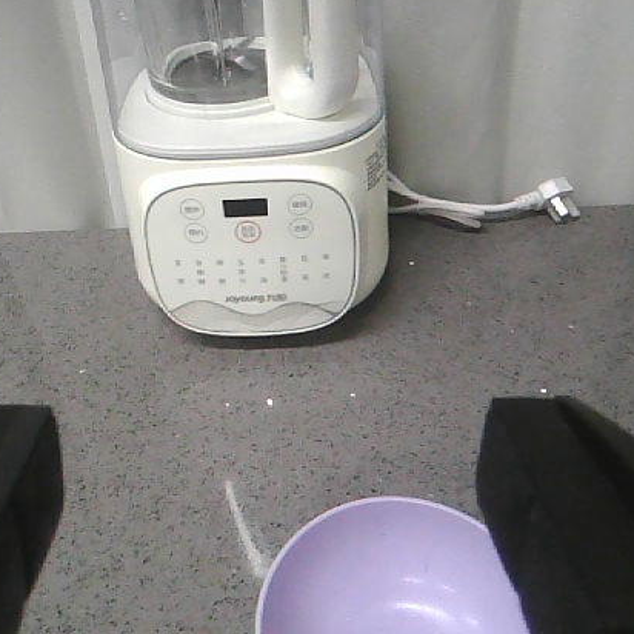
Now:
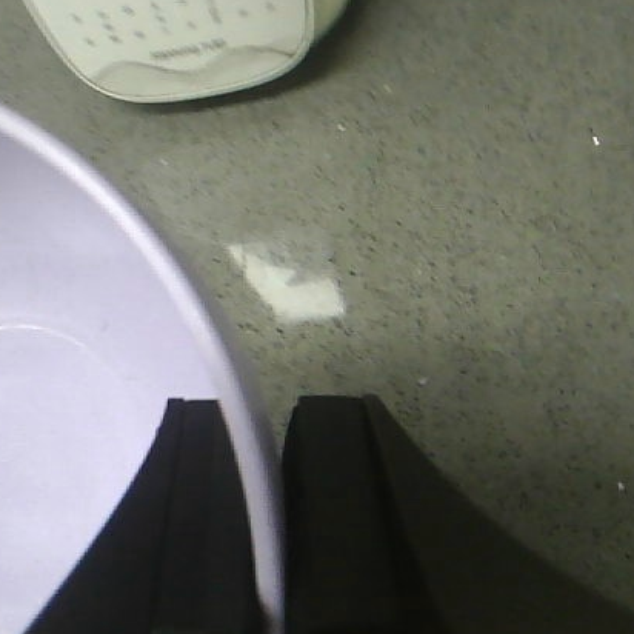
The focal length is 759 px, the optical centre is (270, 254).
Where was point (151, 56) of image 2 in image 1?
[225, 298]
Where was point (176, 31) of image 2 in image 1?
[250, 283]
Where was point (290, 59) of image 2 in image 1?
[332, 316]
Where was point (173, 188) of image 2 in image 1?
[221, 406]
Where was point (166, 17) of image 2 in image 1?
[246, 269]
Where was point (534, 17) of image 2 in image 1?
[520, 318]
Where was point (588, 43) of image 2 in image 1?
[563, 342]
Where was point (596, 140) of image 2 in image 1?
hidden
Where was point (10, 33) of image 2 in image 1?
[92, 274]
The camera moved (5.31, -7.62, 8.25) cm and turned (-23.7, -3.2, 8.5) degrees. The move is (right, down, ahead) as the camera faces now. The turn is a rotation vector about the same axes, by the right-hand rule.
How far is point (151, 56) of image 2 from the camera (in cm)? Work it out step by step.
In image 1: (225, 298)
Lens distortion: small
Without the rotation = (225, 298) rotated by (23.7, 3.2, -8.5) degrees = (249, -23)
Shift in x = 249 - 151 = 98 px
Pixels from centre = 249 - 270 = -21 px
Depth = (focal length * move right - pixels from centre * move ahead) / shift = (759 * 5.31 - (-21) * 8.25) / 98 = (4030.29 - (-173.25)) / 98 = 4203.54 / 98 = 42.9 cm
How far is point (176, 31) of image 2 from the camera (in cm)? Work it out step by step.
In image 1: (250, 283)
Lens distortion: small
Without the rotation = (250, 283) rotated by (23.7, 3.2, -8.5) degrees = (273, -44)
Shift in x = 273 - 176 = 97 px
Pixels from centre = 273 - 270 = 3 px
Depth = (focal length * move right - pixels from centre * move ahead) / shift = (759 * 5.31 - 3 * 8.25) / 97 = (4030.29 - 24.75) / 97 = 4005.54 / 97 = 41.3 cm
